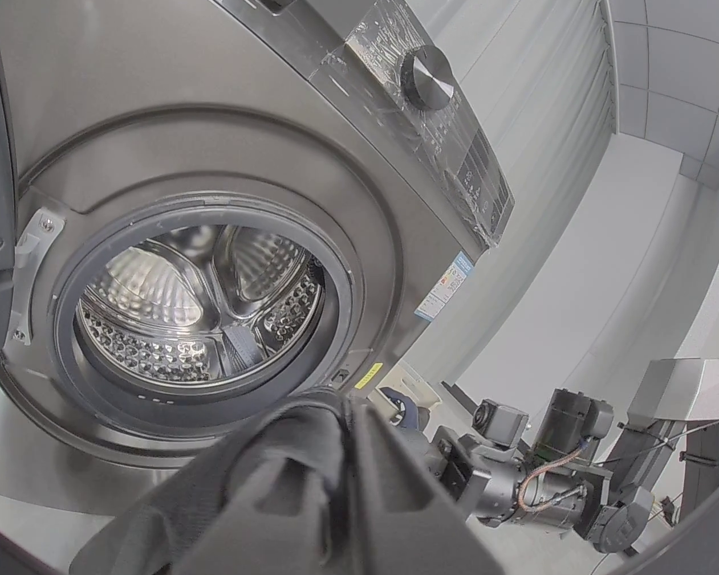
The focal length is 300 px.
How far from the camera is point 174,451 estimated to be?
13.44 inches

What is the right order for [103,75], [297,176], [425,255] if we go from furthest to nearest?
[425,255]
[297,176]
[103,75]

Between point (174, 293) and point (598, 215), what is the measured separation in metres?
3.083

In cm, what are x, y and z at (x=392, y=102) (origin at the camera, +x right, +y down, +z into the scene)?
(3.1, -15.8, 22.4)

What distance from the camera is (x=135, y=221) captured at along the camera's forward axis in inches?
7.00

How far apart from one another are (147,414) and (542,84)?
191.1 centimetres

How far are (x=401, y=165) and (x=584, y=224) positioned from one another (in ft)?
9.305

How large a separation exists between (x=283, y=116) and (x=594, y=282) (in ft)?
9.172

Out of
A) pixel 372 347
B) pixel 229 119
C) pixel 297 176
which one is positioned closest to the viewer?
pixel 229 119

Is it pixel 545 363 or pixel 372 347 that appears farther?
pixel 545 363

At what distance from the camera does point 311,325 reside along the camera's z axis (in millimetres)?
414

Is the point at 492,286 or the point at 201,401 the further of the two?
the point at 492,286

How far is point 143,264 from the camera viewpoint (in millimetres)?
454

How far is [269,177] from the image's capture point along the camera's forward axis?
8.82 inches

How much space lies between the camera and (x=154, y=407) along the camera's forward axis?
326 millimetres

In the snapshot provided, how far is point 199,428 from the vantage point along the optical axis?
34.1cm

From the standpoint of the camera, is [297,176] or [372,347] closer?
[297,176]

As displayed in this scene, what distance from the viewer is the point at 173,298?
52.3cm

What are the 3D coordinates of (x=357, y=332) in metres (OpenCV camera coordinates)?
(-0.003, 0.061, 0.402)

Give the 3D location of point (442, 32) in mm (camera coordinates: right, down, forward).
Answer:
(303, -848, 758)

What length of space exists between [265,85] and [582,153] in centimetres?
260.5

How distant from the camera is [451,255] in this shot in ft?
1.340

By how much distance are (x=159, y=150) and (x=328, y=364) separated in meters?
0.322
